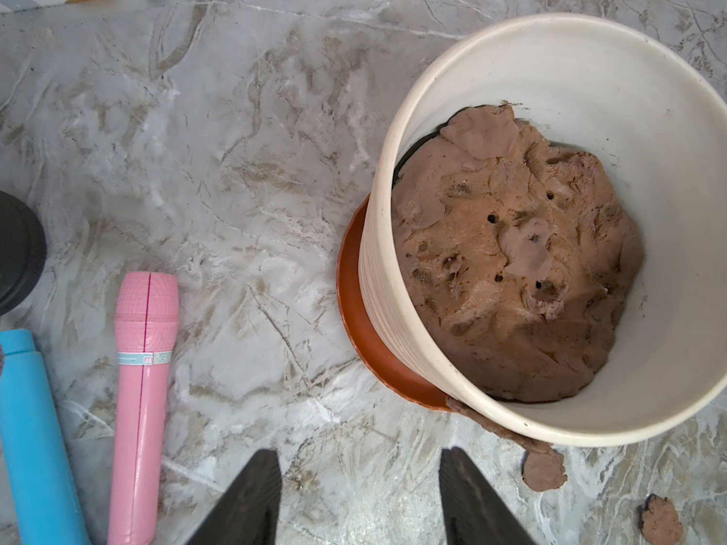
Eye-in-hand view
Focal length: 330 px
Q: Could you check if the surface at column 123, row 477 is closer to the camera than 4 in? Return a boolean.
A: false
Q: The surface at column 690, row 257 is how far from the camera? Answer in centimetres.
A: The depth is 19.5 cm.
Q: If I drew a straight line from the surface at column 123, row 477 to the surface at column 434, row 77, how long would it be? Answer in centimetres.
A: That's roughly 33.1 cm.
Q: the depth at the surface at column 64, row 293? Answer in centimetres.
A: Its depth is about 29.0 cm.
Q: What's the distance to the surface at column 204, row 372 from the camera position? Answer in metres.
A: 0.291 m, roughly.
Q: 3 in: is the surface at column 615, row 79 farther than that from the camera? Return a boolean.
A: true
